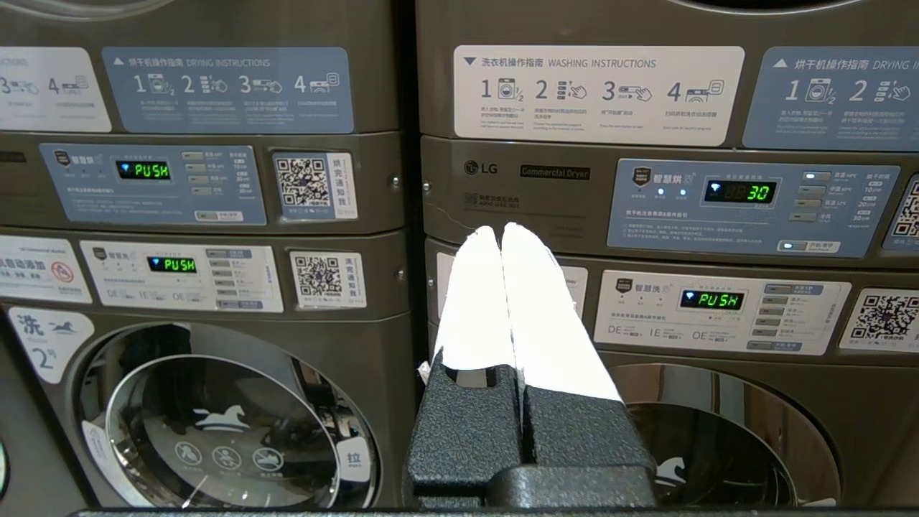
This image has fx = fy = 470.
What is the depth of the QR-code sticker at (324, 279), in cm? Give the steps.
Actual size ~ 9.6 cm
Endpoints: (295, 280), (363, 279)
Size in the image = sqrt((363 - 295)**2 + (280 - 279)**2) = 68 px
Distance from the camera = focal length * actual size / size in the image = 470 * 9.6 / 68 = 66.4 cm
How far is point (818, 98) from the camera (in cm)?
45.9
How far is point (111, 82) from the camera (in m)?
0.546
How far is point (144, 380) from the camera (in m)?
0.771
